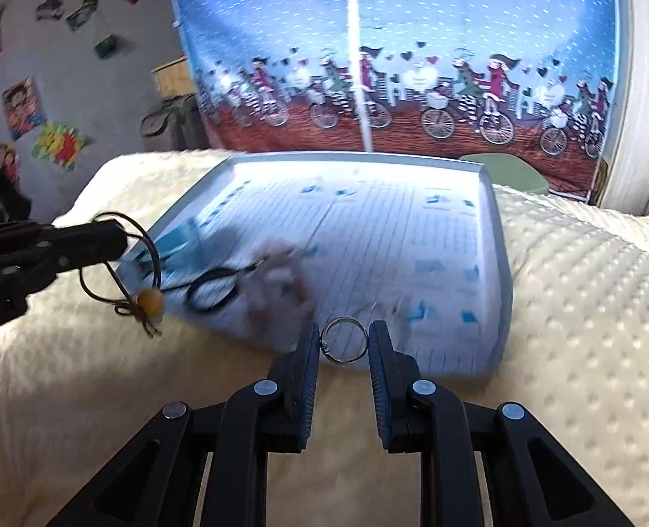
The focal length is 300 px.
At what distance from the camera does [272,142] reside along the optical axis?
3.546ft

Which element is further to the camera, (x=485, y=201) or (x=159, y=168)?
(x=159, y=168)

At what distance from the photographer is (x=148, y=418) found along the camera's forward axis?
179 millimetres

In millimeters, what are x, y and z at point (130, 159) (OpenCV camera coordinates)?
(-472, -245, 582)

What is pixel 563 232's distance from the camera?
0.228 meters

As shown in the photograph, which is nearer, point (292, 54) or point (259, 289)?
point (259, 289)

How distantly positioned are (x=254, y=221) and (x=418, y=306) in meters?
0.203

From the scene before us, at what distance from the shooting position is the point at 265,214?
0.334m

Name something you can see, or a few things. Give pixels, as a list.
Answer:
- cord necklace (142, 286)
- silver ring (343, 340)

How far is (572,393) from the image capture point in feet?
0.413

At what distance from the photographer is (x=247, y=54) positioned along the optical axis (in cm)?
82.2

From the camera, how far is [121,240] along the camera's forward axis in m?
0.128

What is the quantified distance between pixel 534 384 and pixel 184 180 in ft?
1.667

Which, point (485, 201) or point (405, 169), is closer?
point (485, 201)

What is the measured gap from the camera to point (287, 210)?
332 millimetres

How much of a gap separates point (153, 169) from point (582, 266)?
2.126 ft

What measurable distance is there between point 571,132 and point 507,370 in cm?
84.9

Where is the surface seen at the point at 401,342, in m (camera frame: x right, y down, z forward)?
(0.053, 0.055, 0.200)
